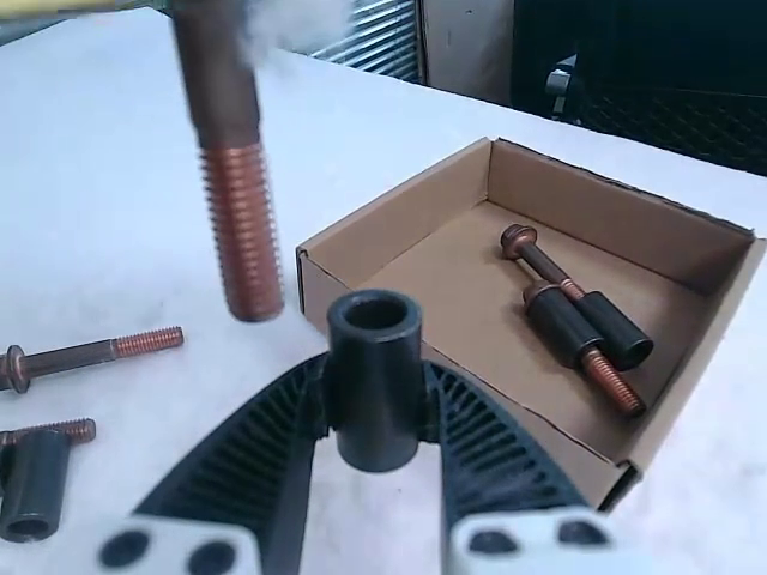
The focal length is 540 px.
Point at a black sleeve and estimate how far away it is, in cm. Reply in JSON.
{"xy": [374, 381], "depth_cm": 11.4}
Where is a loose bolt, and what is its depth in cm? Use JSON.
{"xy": [94, 351], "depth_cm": 23.2}
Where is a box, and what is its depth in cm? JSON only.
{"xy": [503, 169], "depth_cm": 32.3}
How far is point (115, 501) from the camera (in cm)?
19.4
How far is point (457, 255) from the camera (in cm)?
30.2
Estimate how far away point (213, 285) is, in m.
0.28
